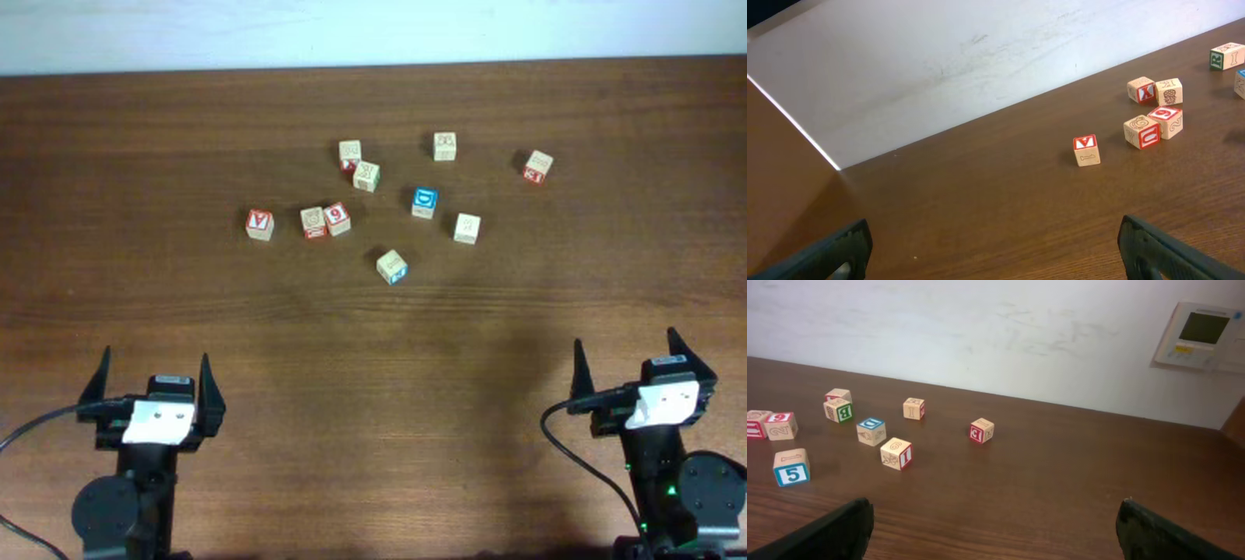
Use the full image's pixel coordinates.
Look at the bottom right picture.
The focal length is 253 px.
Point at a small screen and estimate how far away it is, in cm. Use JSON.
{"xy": [1201, 337], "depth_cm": 52.6}
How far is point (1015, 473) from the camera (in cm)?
38.2
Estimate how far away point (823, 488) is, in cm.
30.6
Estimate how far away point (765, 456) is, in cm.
33.9
